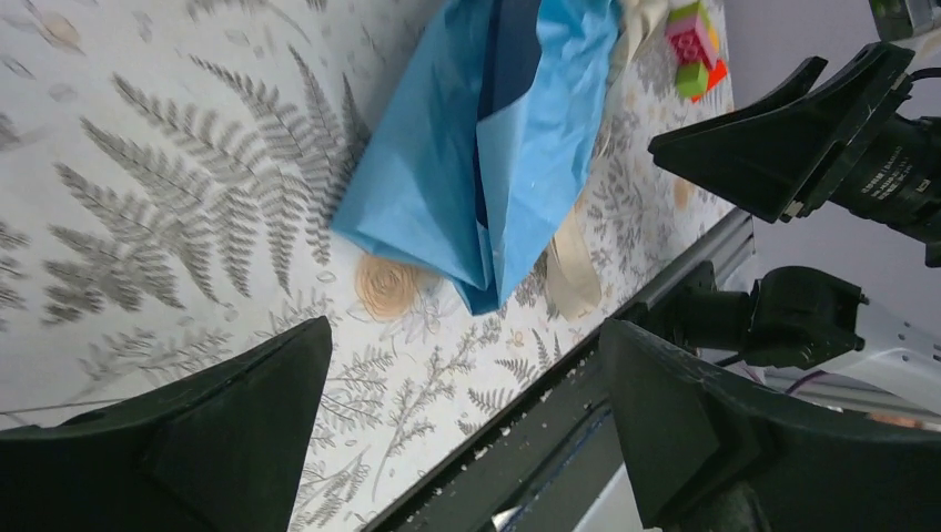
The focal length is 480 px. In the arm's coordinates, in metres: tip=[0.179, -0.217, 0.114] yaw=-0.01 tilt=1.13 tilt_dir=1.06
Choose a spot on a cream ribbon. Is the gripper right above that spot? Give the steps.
Cream ribbon: pixel (573, 283)
Where the gripper would land: (308, 317)
Error right in the picture ≈ 0.210 m
Error up in the picture ≈ 0.019 m
Picture right, in the arm's axes = (cos(yaw), sin(yaw)) = (cos(-0.01), sin(-0.01)) = (1.000, -0.010)
Picture up, in the arm's axes = (-sin(yaw), cos(yaw)) = (0.010, 1.000)
Move = error right × picture right + error up × picture up = 0.210 × (1.000, -0.010) + 0.019 × (0.010, 1.000) = (0.210, 0.017) m
Goal = tip + move = (0.179, -0.217) + (0.210, 0.017) = (0.389, -0.200) m
Distance to move = √(0.210² + 0.017²) = 0.211 m
Lined up (within 0.02 m)? 0.211 ≥ 0.02, so no
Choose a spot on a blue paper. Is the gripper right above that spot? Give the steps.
Blue paper: pixel (410, 211)
Where the gripper would land: (308, 317)
Error right in the picture ≈ 0.028 m
Error up in the picture ≈ 0.048 m
Picture right, in the arm's axes = (cos(yaw), sin(yaw)) = (cos(-0.01), sin(-0.01)) = (1.000, -0.010)
Picture up, in the arm's axes = (-sin(yaw), cos(yaw)) = (0.010, 1.000)
Move = error right × picture right + error up × picture up = 0.028 × (1.000, -0.010) + 0.048 × (0.010, 1.000) = (0.028, 0.048) m
Goal = tip + move = (0.179, -0.217) + (0.028, 0.048) = (0.207, -0.169) m
Distance to move = √(0.028² + 0.048²) = 0.056 m
Lined up (within 0.02 m)? 0.056 ≥ 0.02, so no
